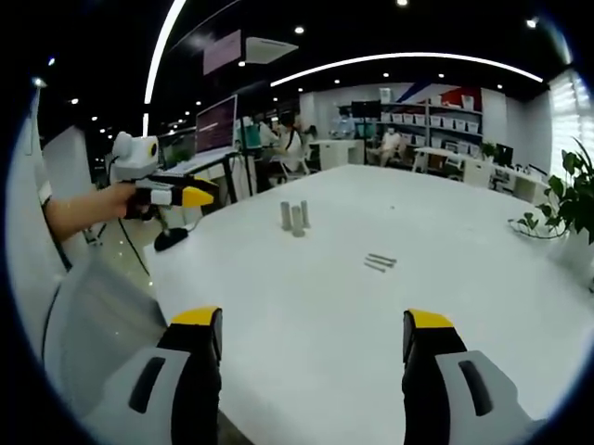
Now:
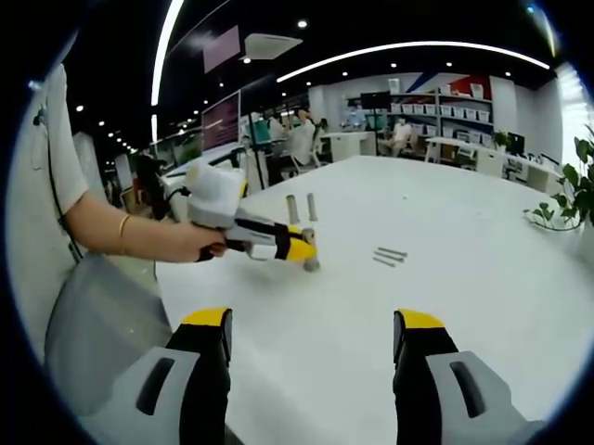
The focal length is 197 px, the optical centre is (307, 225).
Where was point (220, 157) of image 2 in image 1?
[213, 160]
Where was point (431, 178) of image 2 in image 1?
[419, 188]
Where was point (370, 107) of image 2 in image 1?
[360, 115]
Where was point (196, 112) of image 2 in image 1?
[187, 113]
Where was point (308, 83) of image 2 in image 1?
[300, 90]
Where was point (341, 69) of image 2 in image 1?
[333, 77]
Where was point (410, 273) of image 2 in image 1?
[400, 277]
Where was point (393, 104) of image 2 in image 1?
[383, 113]
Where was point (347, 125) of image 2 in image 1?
[336, 133]
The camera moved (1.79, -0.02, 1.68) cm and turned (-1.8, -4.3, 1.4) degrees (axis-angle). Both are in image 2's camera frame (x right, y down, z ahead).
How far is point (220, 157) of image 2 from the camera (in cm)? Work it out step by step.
In image 1: (213, 160)
Lens distortion: too large to triangulate
Depth ~ 63.3 cm
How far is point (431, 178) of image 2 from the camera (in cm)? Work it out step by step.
In image 1: (419, 188)
Lens distortion: too large to triangulate
Depth ~ 63.5 cm
